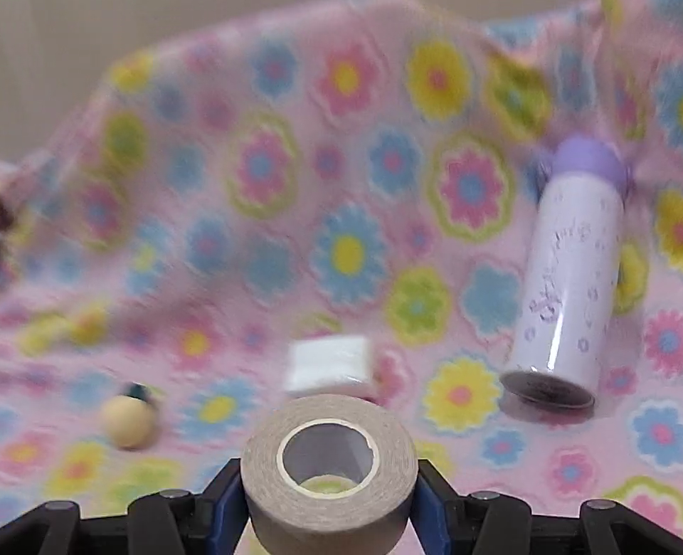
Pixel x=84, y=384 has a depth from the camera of 43.3 centimeters.
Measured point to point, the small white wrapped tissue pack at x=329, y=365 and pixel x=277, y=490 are 24.9 centimeters apart.
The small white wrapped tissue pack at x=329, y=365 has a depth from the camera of 36.0 centimeters.
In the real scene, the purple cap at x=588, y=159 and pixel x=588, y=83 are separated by 8.2 centimeters, point to point.
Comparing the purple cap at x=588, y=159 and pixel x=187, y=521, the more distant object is the purple cap at x=588, y=159.
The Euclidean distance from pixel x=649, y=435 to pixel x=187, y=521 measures 28.0 centimeters.
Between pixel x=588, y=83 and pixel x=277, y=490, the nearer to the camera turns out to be pixel x=277, y=490.
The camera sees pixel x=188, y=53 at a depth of 42.0 centimeters.
